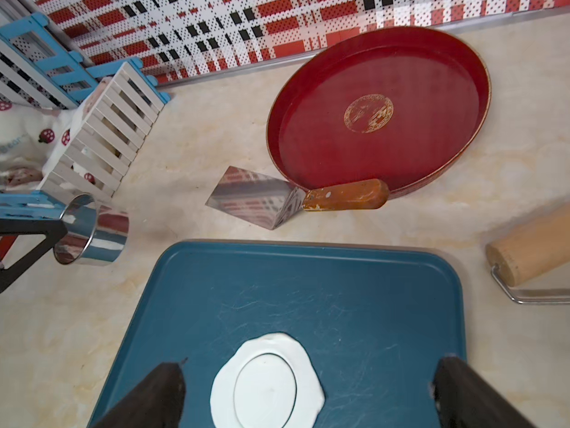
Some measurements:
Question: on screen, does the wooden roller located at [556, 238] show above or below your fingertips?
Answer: above

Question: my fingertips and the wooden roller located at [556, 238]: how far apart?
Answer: 262mm

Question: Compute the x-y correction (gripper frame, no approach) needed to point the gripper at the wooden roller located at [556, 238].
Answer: right 206mm, down 45mm

